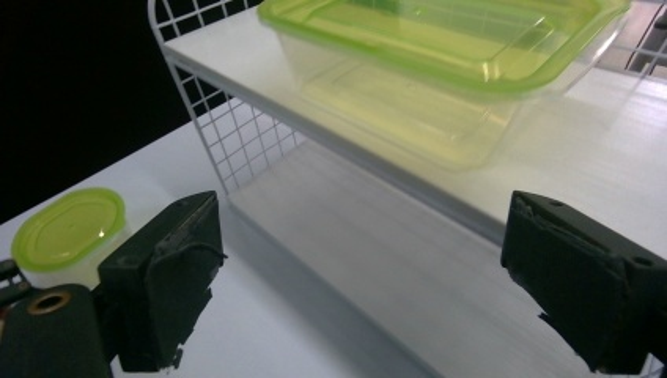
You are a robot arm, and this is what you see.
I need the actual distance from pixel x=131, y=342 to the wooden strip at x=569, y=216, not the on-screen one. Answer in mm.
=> Not in this picture.
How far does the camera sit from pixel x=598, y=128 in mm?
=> 169 millimetres.
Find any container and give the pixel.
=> x=449, y=71
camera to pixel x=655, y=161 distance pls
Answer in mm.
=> 151 millimetres.
